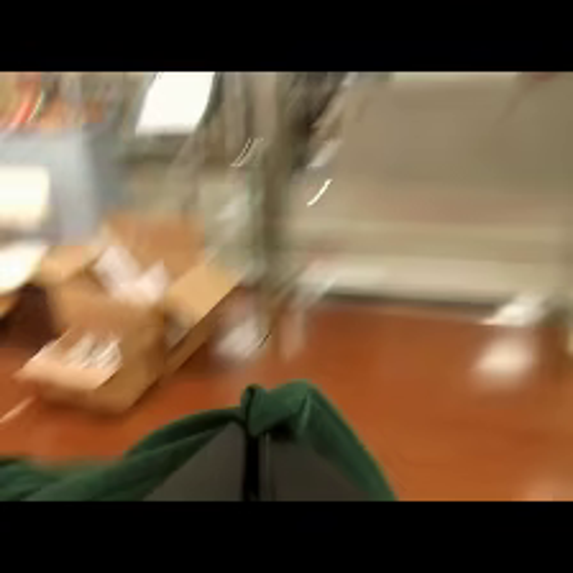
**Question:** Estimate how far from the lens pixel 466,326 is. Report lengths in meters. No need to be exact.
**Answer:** Depth: 1.02 meters.

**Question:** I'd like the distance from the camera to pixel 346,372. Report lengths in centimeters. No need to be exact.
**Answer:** Around 92 centimeters.

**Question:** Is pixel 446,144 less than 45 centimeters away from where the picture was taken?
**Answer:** no

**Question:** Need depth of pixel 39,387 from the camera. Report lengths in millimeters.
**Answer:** I'd say 889 millimeters.

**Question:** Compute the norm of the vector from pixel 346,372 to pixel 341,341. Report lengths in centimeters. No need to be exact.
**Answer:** Somewhere around 9 centimeters.

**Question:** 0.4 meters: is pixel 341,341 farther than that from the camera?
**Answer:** yes

